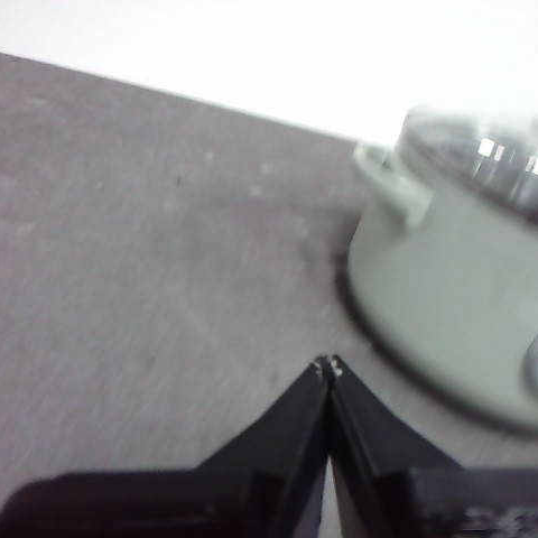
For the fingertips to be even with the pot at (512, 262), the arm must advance 14.7 cm.
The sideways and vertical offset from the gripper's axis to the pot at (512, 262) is 10.1 cm to the right and 2.2 cm down.
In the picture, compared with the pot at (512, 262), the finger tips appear lower.
